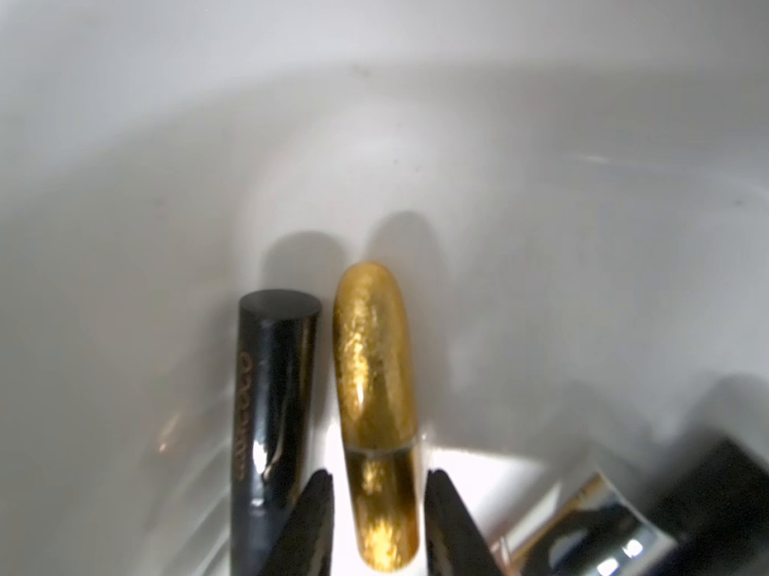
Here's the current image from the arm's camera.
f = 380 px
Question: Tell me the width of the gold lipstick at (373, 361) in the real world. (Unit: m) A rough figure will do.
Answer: 0.02

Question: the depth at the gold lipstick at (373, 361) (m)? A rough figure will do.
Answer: 0.09

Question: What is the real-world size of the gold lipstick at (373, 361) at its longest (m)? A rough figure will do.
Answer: 0.07

